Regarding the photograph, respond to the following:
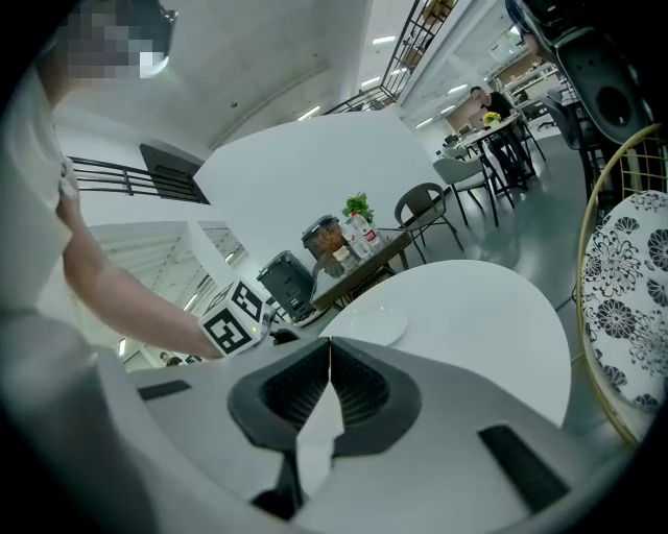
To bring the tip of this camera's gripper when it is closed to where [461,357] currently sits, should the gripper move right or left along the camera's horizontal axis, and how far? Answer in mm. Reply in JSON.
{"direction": "right", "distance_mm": 168}

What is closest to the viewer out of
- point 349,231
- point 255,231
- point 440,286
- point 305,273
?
point 440,286

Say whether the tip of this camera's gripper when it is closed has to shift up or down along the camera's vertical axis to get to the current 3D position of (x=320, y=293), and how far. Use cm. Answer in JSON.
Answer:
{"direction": "down", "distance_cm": 10.4}

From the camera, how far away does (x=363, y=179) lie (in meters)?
2.47

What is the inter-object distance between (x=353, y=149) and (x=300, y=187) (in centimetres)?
113.1

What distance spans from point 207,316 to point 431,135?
7172 mm

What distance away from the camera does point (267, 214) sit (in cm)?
259.6

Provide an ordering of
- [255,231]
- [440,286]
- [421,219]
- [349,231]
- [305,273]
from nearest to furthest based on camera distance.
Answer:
[440,286]
[349,231]
[421,219]
[305,273]
[255,231]

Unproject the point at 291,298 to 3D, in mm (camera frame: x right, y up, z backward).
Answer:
(-588, -508, -2165)

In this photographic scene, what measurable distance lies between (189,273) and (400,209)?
5206 mm

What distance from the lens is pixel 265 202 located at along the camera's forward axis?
100.53 inches

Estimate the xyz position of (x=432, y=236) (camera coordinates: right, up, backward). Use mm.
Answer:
(1264, 341, -1807)

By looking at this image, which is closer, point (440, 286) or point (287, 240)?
point (440, 286)

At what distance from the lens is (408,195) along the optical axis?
1.54 meters

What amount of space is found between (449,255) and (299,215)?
2.25 metres

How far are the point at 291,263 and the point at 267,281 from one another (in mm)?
423

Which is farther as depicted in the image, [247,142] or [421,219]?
[247,142]

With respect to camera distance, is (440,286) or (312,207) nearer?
(440,286)

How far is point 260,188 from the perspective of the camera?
249.8 centimetres

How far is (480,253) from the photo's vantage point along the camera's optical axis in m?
1.03

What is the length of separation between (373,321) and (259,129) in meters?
6.99

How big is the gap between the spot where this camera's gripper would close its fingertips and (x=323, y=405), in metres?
0.22

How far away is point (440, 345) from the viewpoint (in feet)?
0.60

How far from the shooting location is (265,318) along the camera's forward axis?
9.16 inches

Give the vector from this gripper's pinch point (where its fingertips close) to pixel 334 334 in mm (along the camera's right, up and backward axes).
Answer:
(10, -133, -284)

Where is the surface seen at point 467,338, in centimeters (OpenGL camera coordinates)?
(17.9, -10.1, -16.2)

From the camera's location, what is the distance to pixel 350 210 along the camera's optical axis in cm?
100.3
